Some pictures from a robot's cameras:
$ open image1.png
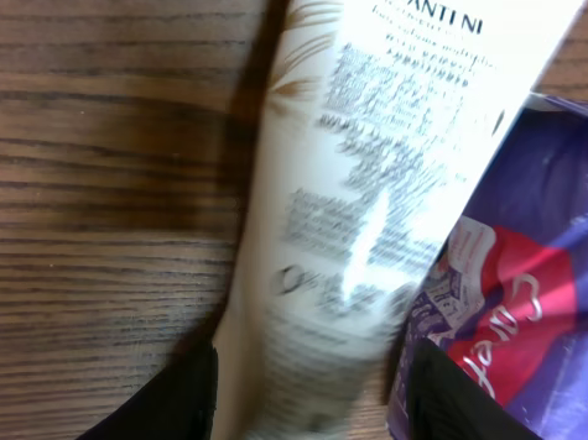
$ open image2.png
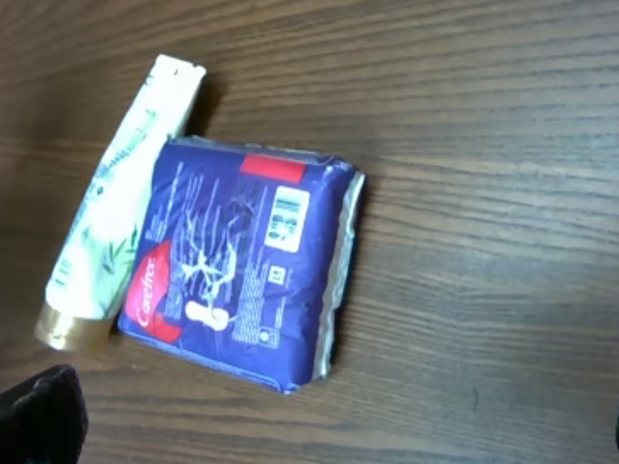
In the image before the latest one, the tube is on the right.
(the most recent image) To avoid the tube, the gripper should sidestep right.
